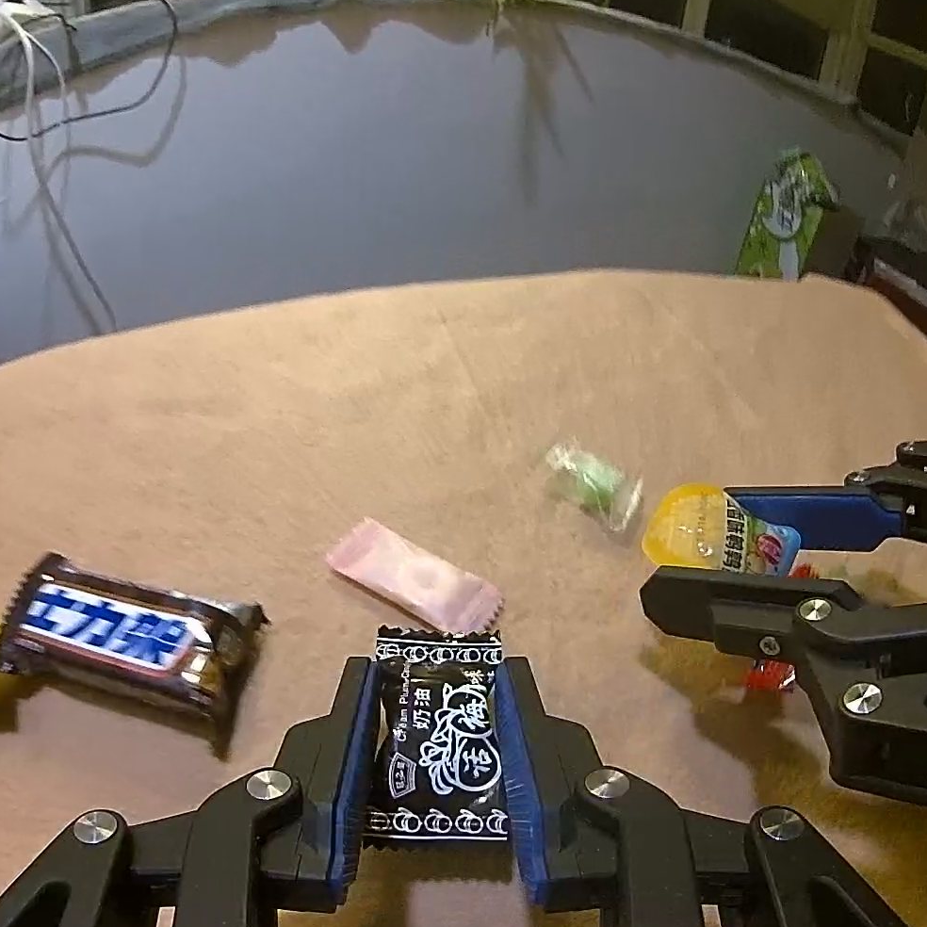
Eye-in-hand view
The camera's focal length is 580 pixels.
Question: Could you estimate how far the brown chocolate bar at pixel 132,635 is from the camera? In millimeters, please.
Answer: 127 millimeters

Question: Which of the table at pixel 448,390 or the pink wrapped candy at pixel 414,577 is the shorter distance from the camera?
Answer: The pink wrapped candy

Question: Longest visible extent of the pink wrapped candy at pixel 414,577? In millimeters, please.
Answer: 52 millimeters

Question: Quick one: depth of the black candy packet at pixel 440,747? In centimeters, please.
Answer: 11.0 centimeters

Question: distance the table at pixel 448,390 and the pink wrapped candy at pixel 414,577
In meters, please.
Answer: 0.091 meters

